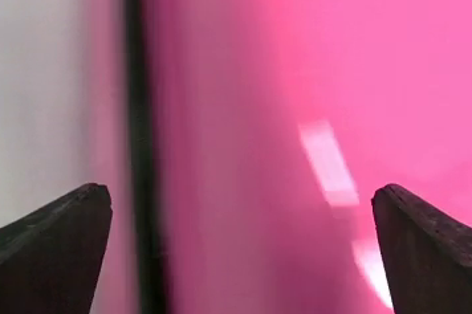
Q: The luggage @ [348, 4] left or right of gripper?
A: right
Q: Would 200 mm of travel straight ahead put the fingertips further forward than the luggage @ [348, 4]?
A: yes
